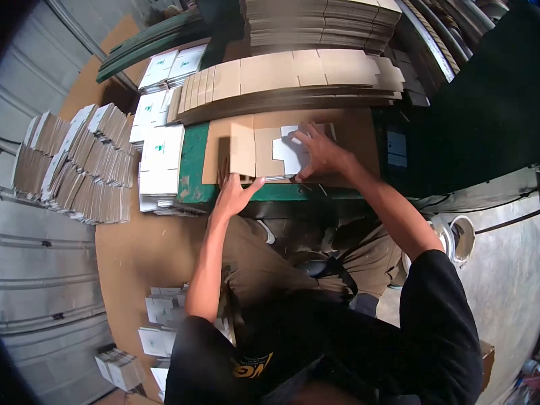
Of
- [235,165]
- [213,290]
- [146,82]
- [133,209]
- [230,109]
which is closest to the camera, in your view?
[213,290]

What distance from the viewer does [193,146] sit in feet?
1.987

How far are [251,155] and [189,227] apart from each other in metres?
0.841

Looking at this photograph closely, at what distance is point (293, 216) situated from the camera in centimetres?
113.5

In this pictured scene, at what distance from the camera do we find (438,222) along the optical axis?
2.572 feet

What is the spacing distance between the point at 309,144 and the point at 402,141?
12.16 inches

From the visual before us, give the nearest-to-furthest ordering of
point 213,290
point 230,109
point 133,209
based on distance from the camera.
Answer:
1. point 213,290
2. point 230,109
3. point 133,209

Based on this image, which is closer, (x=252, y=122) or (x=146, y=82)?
(x=252, y=122)

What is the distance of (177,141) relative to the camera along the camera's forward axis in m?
0.585

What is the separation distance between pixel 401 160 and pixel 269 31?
22.09 inches

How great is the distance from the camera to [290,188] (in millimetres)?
548

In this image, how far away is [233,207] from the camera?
1.554 feet

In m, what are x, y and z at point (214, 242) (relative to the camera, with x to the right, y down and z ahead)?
(-0.123, 0.087, 0.441)

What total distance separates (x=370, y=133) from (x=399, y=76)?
0.224 meters

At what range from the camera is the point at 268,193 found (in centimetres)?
55.2

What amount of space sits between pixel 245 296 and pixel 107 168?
1226 millimetres

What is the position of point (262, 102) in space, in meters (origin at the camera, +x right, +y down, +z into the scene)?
(-0.023, -0.273, 0.523)

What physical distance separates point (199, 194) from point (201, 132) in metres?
0.202

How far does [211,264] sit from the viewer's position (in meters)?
0.426

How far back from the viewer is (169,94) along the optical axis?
2.317ft

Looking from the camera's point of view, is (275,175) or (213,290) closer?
(213,290)

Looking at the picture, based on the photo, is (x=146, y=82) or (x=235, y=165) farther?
(x=146, y=82)

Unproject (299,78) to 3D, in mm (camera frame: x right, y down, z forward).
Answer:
(68, -316, 456)
